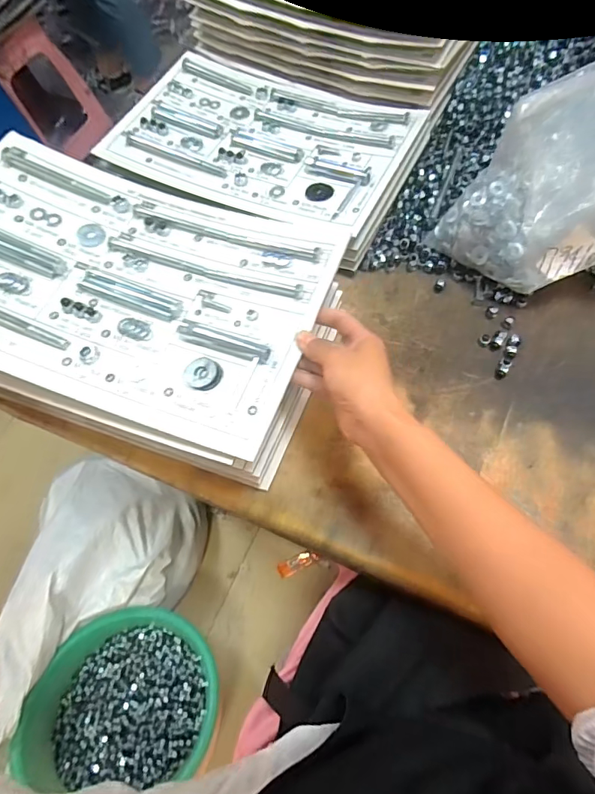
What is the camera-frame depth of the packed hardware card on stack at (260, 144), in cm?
62.9
